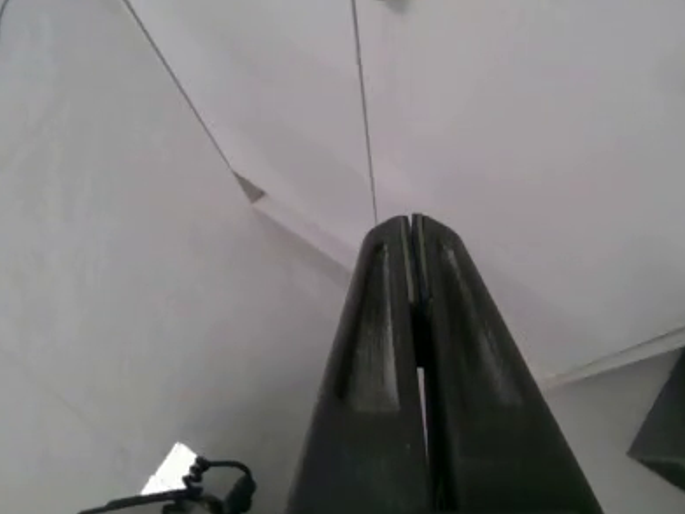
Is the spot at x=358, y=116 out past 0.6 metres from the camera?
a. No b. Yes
a
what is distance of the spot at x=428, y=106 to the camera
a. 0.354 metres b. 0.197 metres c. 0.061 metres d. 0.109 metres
a
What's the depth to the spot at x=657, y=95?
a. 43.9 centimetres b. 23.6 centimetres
b
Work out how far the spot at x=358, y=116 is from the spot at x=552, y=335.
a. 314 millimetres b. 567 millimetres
a
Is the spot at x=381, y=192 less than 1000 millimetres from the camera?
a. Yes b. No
a
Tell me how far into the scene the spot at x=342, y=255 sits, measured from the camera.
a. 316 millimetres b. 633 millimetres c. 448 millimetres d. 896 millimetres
d
